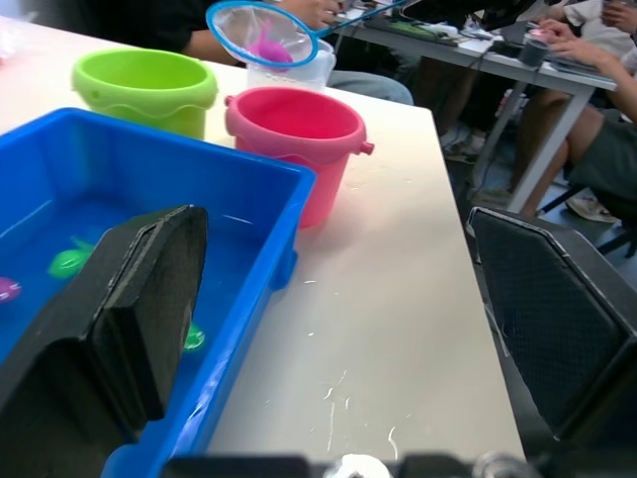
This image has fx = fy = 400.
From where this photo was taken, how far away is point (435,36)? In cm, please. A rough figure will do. about 108 cm
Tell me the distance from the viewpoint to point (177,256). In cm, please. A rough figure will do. about 7 cm
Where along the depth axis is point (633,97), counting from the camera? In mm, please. about 1042 mm
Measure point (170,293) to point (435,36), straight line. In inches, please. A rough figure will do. about 47 in
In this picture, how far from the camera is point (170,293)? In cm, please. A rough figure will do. about 7 cm
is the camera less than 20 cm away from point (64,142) nope
